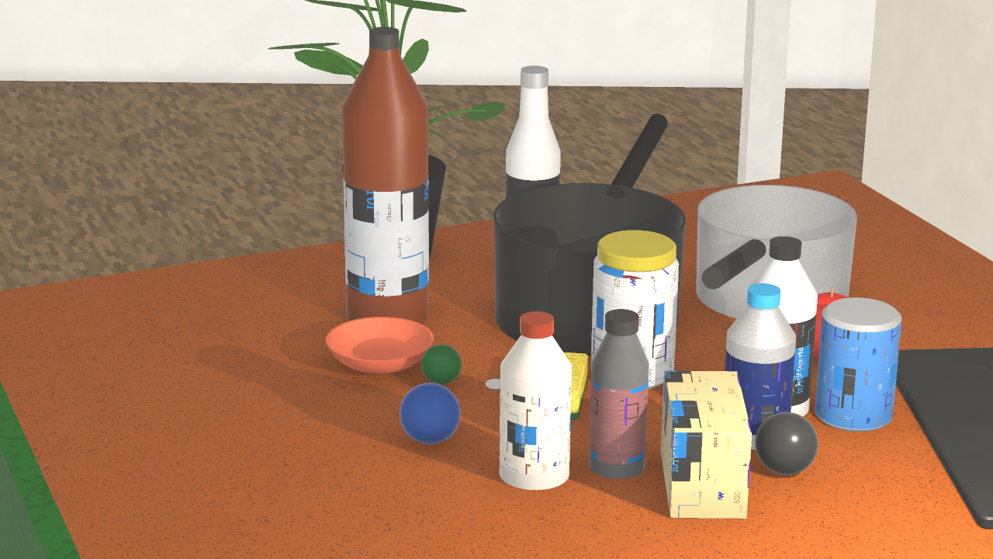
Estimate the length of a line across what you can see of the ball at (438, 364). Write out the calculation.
Physical size ≈ 3.9 cm
Edge pixels: (421, 364), (461, 364)
Size in pixels = 461 − 421 = 40 px
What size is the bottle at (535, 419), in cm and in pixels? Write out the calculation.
Physical size ≈ 16.1 cm
Edge pixels: (535, 311), (535, 489)
Size in pixels = 489 − 311 = 178 px
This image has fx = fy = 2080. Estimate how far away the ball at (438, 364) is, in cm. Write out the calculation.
Depth = focal length × physical size / size in pixels = 2080 × 3.9 / 40 = 202.8 cm
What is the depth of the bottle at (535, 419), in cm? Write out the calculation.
Depth = focal length × physical size / size in pixels = 2080 × 16.1 / 178 = 188.1 cm
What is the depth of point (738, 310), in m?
2.201
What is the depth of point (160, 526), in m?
1.790
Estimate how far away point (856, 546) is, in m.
1.769
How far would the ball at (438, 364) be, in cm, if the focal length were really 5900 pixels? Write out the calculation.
Depth = focal length × physical size / size in pixels = 5900 × 3.9 / 40 = 575.2 cm
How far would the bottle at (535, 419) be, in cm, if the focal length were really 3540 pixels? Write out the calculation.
Depth = focal length × physical size / size in pixels = 3540 × 16.1 / 178 = 320.2 cm
